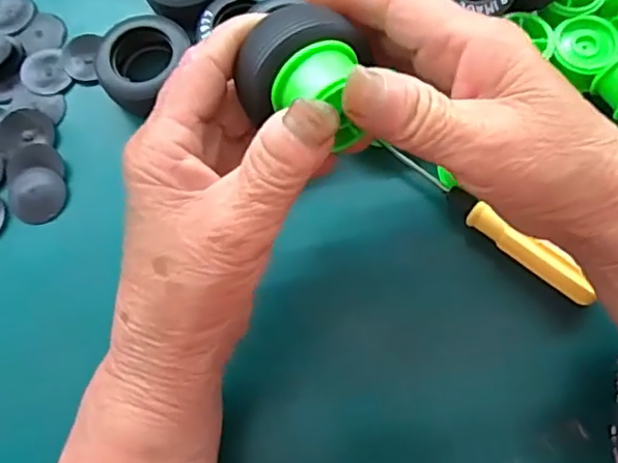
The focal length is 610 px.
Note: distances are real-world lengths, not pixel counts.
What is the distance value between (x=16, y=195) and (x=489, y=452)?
10.38 inches

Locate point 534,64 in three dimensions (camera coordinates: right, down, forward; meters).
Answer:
(0.073, -0.054, 0.190)

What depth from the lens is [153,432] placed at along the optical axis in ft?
0.698

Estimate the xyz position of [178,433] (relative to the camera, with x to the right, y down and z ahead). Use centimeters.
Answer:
(-4.4, 6.9, 21.7)

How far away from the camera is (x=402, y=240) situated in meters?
0.309

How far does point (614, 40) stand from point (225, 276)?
23.2 centimetres

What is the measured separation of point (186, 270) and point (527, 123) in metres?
0.116

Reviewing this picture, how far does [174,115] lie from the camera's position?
20.6 centimetres

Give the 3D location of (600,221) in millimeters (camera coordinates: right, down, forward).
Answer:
(95, -4, 193)

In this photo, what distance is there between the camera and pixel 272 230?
197mm

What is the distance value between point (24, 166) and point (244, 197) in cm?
18.0

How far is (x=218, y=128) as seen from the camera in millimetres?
229

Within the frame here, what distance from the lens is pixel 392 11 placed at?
0.206 m

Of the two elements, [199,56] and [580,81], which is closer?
[199,56]

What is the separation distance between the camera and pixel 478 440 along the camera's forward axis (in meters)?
0.290

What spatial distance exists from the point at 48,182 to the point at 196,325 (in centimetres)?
15.6

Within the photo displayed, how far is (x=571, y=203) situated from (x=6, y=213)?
26.6 centimetres

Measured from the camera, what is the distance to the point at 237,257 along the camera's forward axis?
193 mm

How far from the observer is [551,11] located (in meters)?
0.304
